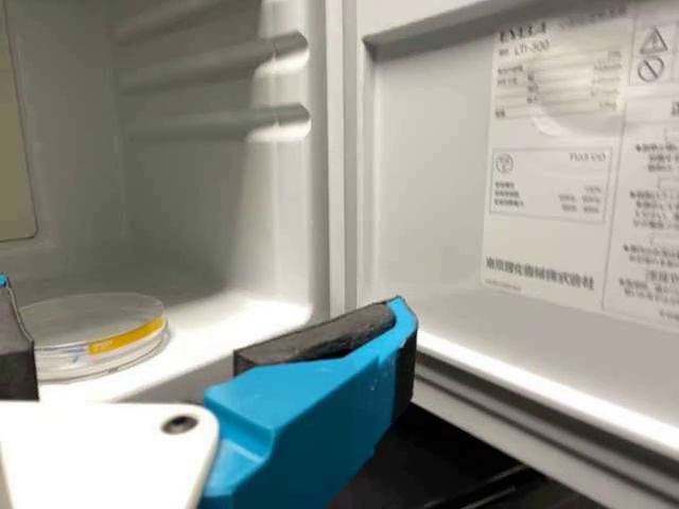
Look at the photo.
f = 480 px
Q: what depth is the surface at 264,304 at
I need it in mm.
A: 353
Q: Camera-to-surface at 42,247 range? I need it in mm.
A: 431
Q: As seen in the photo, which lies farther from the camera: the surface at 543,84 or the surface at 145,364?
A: surface at 145,364
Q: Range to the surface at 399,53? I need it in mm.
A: 242
